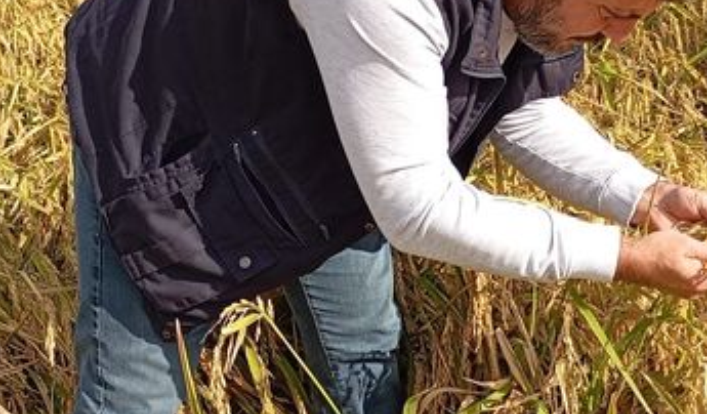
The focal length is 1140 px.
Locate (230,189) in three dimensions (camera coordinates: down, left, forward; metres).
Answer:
(-0.03, 0.18, 1.65)

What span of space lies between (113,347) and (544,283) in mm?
790

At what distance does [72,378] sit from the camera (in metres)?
2.25

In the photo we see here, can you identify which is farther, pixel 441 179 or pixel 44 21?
pixel 44 21

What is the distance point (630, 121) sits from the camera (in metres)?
2.76

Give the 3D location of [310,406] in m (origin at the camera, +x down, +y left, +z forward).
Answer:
(0.38, 0.08, 2.17)

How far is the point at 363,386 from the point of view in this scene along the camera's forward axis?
2.02 metres

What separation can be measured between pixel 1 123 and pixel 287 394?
1.31 metres

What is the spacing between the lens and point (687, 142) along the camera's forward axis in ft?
8.48

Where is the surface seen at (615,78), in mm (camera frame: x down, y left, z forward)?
(-352, -721, 3086)

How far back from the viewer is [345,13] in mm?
1404

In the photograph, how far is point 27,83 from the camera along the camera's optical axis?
131 inches

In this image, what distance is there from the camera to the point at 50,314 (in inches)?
87.0

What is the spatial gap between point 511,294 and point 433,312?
0.21 meters

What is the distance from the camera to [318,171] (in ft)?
5.42

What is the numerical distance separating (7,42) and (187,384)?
214 centimetres

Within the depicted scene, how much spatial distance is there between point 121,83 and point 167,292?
0.32 meters

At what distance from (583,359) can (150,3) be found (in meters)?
0.96

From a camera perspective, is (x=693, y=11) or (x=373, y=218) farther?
(x=693, y=11)

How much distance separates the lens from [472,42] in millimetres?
1557
